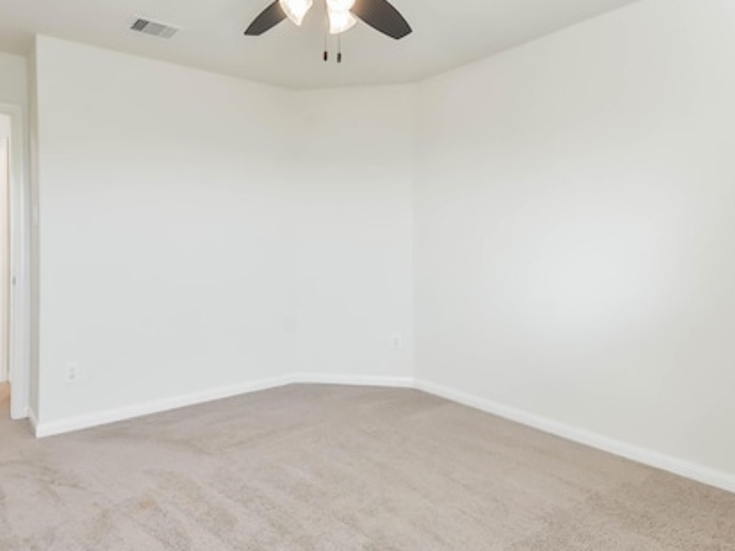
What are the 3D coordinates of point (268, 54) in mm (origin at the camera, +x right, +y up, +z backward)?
(-661, 1463, -3421)

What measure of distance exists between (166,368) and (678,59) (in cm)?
355

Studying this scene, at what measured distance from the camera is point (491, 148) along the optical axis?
372cm

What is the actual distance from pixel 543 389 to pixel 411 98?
2343mm

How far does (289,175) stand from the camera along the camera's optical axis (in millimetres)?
4291

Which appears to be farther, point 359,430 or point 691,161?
point 359,430

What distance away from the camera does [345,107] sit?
4.26 m

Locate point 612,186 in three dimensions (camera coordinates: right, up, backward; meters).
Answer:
(1.35, 0.51, -3.11)

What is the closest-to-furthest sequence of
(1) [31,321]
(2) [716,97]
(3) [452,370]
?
1. (2) [716,97]
2. (1) [31,321]
3. (3) [452,370]

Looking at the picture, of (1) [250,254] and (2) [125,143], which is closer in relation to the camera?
(2) [125,143]

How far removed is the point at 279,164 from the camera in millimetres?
4233

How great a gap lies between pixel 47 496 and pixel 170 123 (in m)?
2.40

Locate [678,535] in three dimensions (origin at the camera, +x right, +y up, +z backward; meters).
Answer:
(1.23, -1.04, -2.34)

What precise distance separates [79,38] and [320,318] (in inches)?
103

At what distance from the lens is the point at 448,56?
359 cm

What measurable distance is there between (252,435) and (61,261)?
5.26 feet

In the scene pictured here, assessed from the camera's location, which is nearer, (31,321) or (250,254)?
(31,321)

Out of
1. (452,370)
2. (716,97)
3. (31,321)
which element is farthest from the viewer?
(452,370)

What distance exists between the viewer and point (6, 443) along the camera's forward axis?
118 inches

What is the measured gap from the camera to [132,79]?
340cm

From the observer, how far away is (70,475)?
2.64 m

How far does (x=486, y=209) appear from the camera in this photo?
3798mm

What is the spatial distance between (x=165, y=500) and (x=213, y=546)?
0.47m
